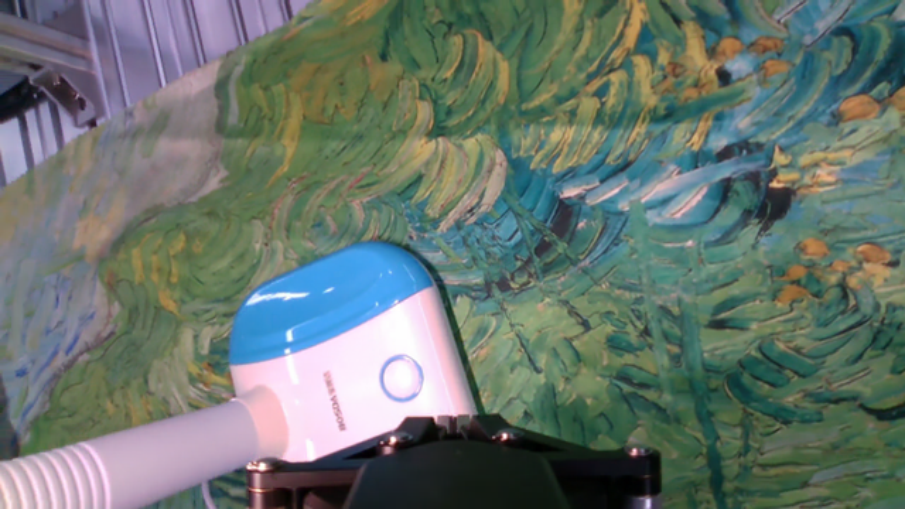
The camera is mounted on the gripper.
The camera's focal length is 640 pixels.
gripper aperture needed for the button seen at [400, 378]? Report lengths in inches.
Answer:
1.0 in
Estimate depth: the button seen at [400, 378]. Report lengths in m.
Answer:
0.362 m
